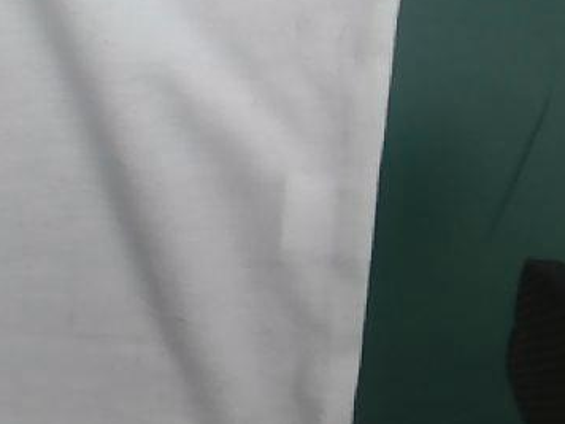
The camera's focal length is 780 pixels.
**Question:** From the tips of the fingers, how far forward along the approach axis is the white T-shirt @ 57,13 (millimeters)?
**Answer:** Approx. 102 mm

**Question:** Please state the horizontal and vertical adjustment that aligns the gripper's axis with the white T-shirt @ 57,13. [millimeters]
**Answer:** Left: 46 mm, up: 22 mm

